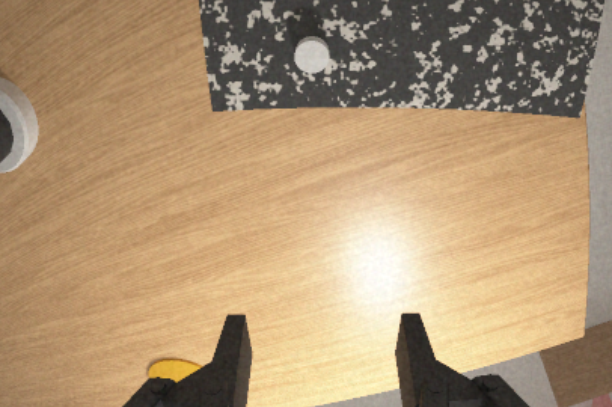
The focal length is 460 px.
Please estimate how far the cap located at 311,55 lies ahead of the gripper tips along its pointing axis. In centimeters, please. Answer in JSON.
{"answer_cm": 23.0}
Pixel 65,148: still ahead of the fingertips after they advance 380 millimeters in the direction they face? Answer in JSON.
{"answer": false}
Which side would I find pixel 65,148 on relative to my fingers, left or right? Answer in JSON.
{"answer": "left"}
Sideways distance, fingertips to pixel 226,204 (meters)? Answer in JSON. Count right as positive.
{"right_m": -0.085}
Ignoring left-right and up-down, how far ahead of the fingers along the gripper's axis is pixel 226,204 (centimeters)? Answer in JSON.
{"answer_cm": 24.7}
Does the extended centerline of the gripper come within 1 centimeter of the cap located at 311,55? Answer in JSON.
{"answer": false}
